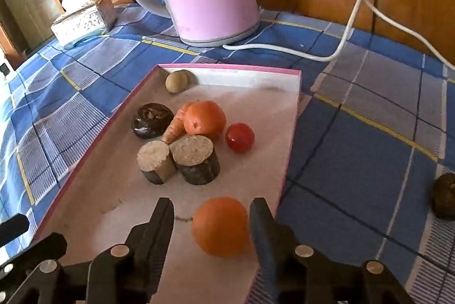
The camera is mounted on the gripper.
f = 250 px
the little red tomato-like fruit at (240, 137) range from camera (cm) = 20.9
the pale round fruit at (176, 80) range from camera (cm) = 28.9
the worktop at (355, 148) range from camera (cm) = 20.4
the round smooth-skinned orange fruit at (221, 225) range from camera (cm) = 14.3
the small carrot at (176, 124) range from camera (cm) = 24.2
